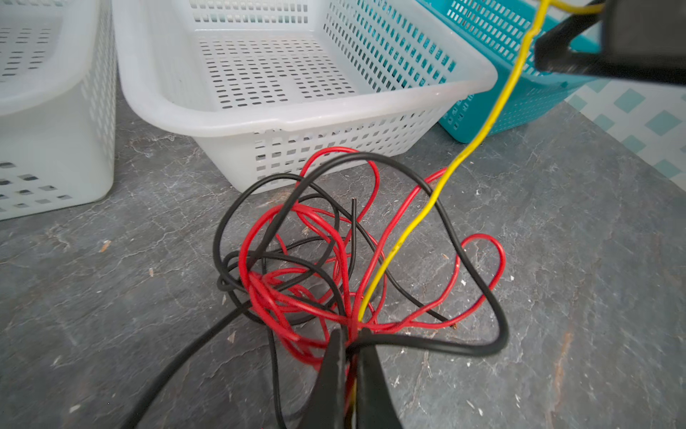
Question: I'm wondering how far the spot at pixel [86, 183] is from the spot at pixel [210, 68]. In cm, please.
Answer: around 20.0 centimeters

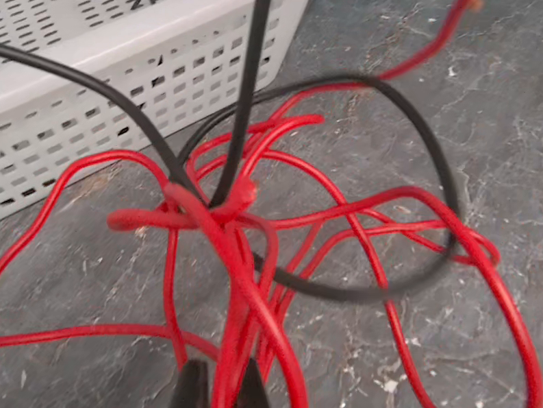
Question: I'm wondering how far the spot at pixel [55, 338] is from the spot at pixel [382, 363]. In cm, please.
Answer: around 13.8 centimeters

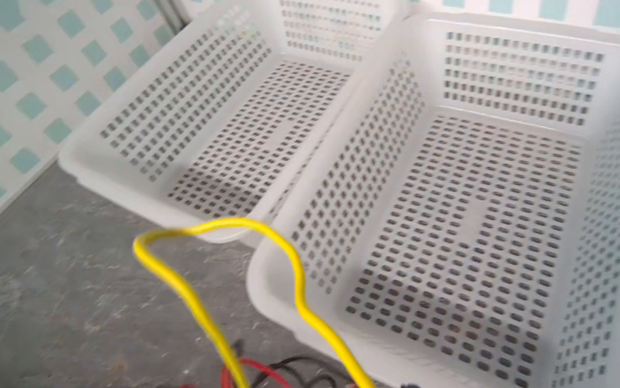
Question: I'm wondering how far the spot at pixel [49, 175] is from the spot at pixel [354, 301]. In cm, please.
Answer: around 47.8 centimeters

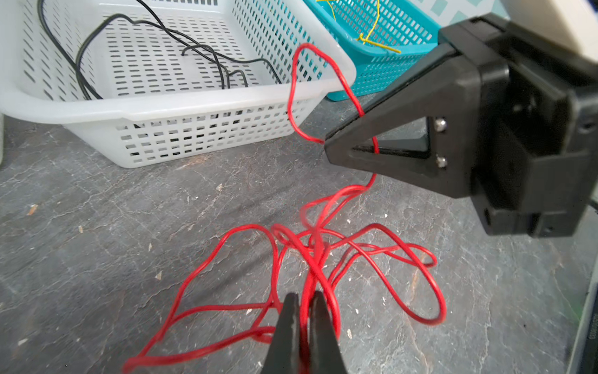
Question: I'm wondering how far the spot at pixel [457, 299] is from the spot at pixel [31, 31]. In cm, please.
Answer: around 42.8 centimeters

